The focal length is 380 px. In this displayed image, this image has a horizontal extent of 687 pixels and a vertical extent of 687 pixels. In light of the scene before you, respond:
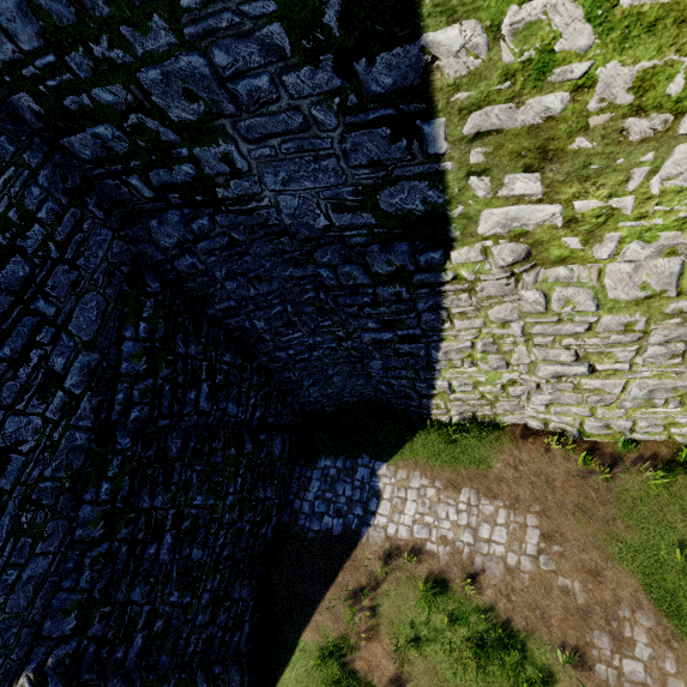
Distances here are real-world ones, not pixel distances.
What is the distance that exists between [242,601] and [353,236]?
929 centimetres

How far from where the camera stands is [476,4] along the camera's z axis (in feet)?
11.4

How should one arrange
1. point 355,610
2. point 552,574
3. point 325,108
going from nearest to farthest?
point 325,108
point 552,574
point 355,610

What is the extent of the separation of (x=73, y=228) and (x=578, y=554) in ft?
38.4

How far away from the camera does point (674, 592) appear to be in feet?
24.2

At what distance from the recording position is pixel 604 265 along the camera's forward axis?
5.81m

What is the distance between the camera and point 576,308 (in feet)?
20.5

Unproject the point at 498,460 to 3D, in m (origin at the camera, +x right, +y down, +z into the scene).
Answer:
(3.83, 2.93, 9.42)

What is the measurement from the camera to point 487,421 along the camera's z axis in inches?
393

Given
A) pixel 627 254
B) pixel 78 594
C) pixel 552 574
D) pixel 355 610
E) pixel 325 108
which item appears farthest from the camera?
pixel 355 610

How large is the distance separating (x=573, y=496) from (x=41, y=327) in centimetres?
1099

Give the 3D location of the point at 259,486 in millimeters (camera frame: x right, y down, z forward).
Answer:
(-2192, 3744, 9870)

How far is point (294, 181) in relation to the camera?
5.78m

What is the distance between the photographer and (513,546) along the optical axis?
850cm

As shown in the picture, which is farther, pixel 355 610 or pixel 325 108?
pixel 355 610

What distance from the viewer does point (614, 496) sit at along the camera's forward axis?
8.30 metres

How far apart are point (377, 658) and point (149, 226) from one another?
418 inches

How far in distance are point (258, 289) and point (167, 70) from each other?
3997 mm

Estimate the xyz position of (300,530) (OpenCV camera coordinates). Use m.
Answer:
(-1.18, 5.12, 10.27)

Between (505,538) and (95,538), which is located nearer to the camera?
(95,538)

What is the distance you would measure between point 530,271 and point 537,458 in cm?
521

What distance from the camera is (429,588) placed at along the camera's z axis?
8660 millimetres
